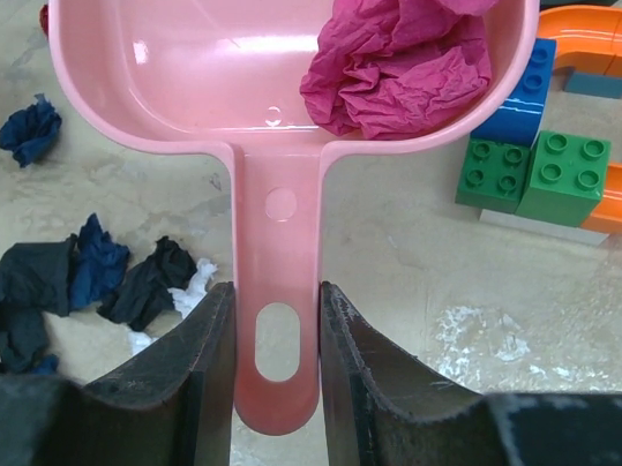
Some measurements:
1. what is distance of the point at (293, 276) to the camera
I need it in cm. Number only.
14.3
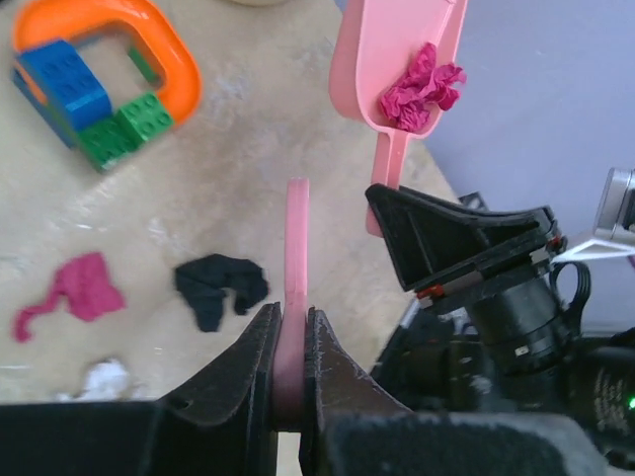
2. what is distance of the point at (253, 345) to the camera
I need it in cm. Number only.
10.2
